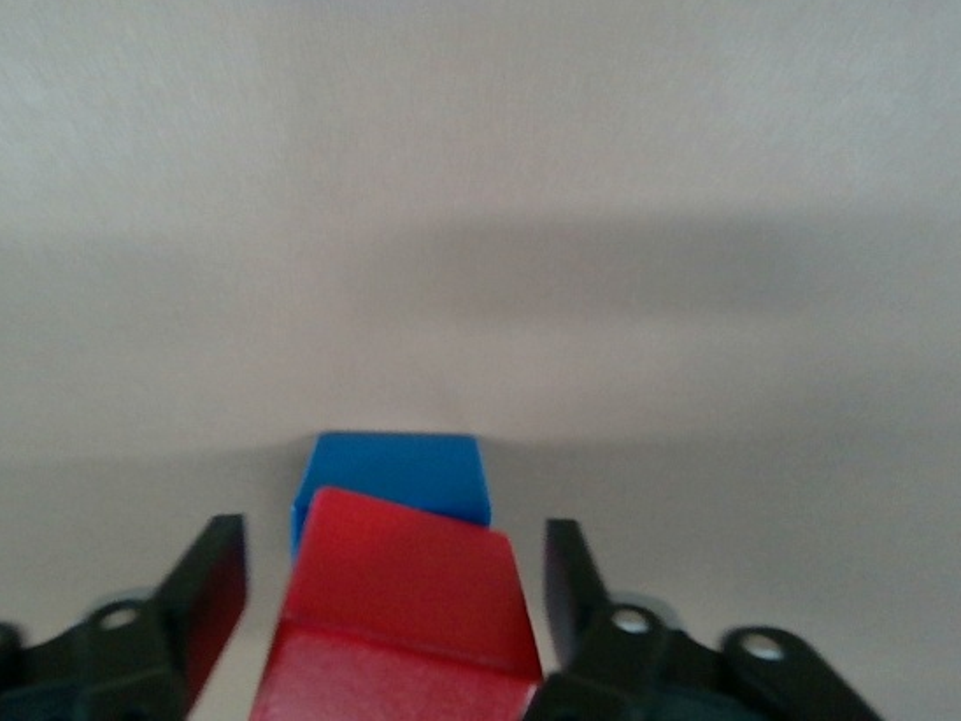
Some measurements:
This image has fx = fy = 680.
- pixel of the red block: (398, 599)
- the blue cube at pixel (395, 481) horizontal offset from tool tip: 0.3cm to the left.
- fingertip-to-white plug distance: Not in the image.
